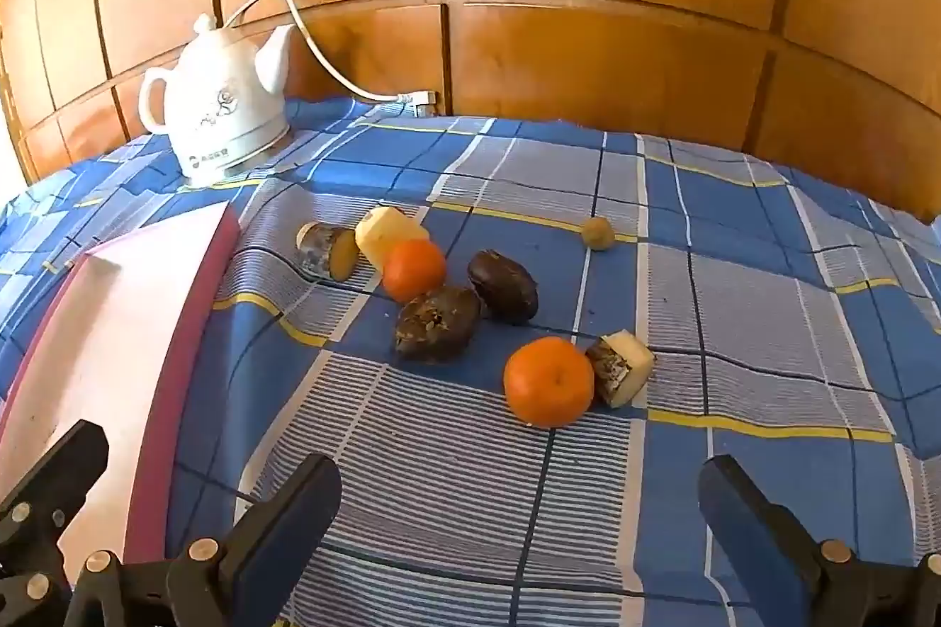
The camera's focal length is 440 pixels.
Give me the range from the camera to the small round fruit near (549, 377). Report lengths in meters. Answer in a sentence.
The small round fruit near (549, 377) has a depth from the camera of 0.188 metres.
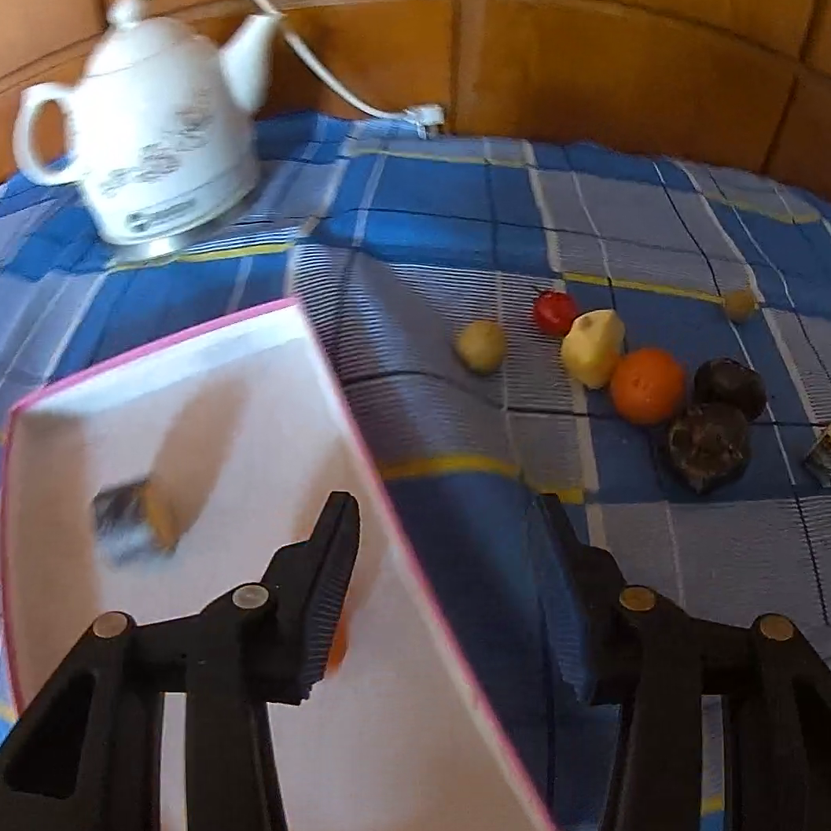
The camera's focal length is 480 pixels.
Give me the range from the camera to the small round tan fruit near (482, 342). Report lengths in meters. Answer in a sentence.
The small round tan fruit near (482, 342) has a depth from the camera of 0.245 metres.
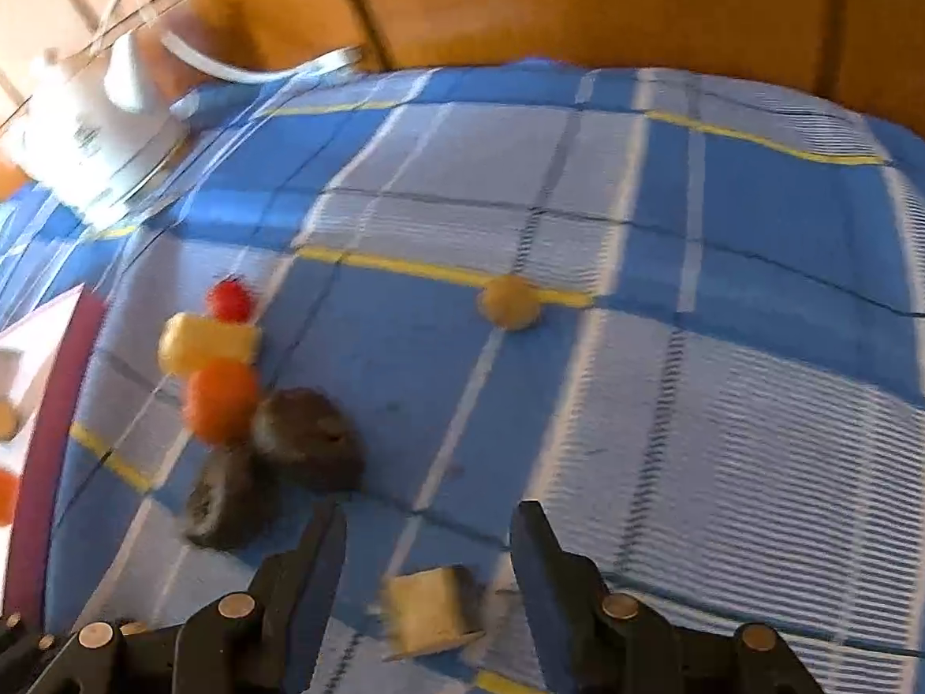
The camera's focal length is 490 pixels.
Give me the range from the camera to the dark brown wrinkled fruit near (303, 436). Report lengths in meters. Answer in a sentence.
The dark brown wrinkled fruit near (303, 436) has a depth from the camera of 0.169 metres.
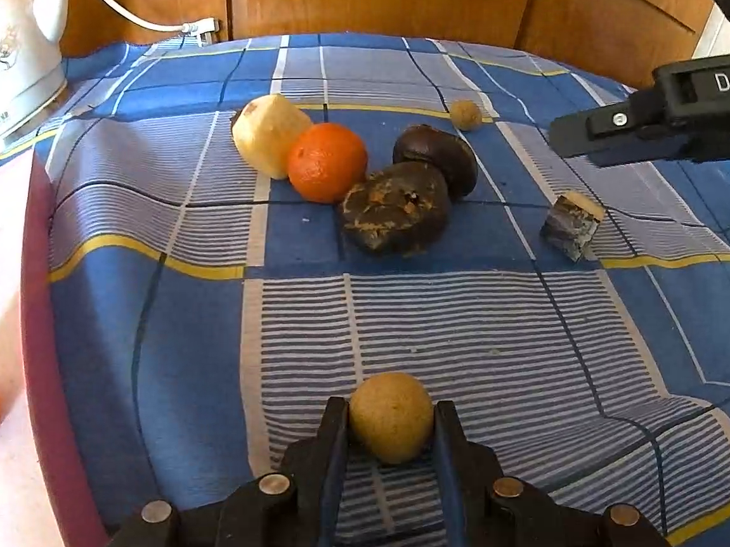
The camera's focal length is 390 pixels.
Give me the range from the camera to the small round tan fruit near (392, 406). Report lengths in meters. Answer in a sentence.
The small round tan fruit near (392, 406) has a depth from the camera of 0.106 metres.
